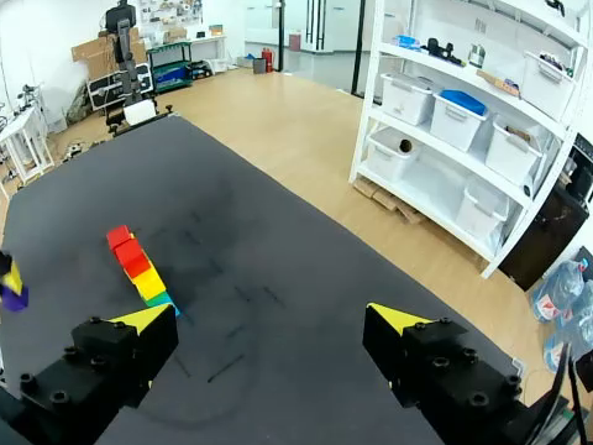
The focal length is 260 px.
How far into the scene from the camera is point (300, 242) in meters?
0.44

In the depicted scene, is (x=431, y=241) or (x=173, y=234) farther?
(x=431, y=241)

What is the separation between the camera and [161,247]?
0.41 meters

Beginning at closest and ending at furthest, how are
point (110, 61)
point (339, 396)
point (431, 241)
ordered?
1. point (339, 396)
2. point (431, 241)
3. point (110, 61)

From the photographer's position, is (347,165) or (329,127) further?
(329,127)

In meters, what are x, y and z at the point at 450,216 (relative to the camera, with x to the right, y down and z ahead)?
(0.898, -0.027, 1.337)

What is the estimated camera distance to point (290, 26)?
306.5cm

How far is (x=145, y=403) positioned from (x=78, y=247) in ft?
1.10

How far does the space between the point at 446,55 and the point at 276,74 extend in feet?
10.00

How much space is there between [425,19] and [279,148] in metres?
1.49

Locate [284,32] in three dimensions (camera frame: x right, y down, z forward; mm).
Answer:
(-130, -2855, 3184)

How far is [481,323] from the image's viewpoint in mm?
1025

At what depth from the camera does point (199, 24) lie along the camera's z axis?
2.80 m

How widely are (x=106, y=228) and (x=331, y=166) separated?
164.8 cm

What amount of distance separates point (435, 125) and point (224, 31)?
3.68m

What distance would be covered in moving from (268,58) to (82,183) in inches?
149.50

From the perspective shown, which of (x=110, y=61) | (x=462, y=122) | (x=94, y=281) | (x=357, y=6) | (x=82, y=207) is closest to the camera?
(x=94, y=281)

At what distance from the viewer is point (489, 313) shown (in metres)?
1.06

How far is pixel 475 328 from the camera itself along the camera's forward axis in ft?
1.08

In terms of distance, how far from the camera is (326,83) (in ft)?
10.79

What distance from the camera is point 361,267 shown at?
0.41 meters

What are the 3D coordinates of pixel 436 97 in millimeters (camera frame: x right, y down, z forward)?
(698, -605, 1042)

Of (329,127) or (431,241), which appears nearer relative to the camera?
(431,241)
